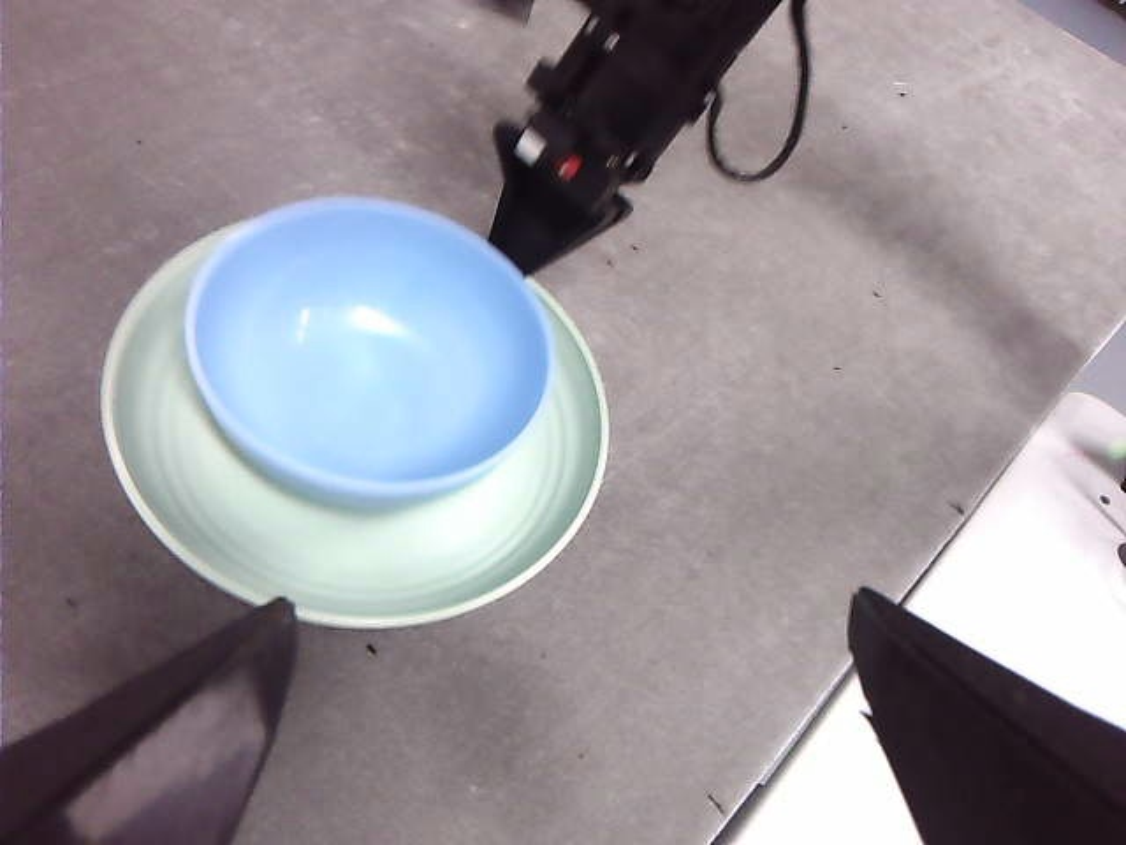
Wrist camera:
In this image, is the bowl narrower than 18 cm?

Yes

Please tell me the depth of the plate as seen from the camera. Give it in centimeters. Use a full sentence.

Seen from the camera, the plate lies at a depth of 30.1 cm.

